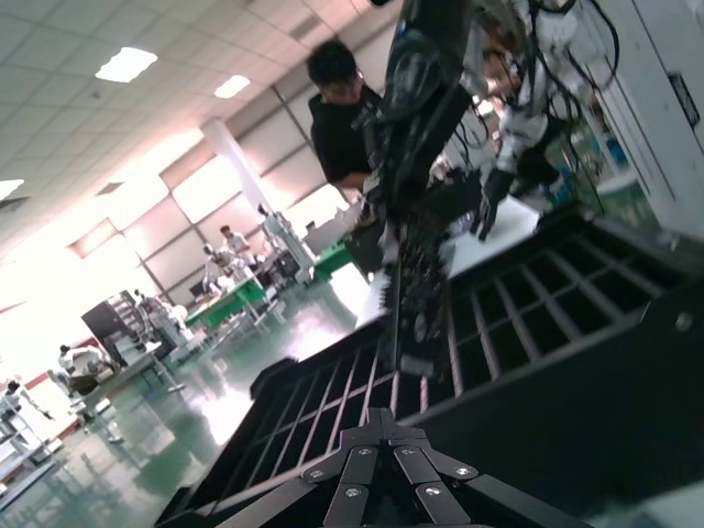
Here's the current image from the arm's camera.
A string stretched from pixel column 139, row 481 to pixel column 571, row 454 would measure 3.83 metres.
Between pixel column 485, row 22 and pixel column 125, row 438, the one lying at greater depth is pixel column 125, row 438.
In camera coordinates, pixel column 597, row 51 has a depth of 1.25 metres.
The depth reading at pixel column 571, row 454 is 0.35 metres.
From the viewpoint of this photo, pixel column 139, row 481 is 3.33 metres away.
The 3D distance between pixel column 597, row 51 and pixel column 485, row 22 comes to 0.40 metres.
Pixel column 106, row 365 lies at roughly 4.93 metres from the camera.
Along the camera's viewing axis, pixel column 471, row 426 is 0.35 metres out.
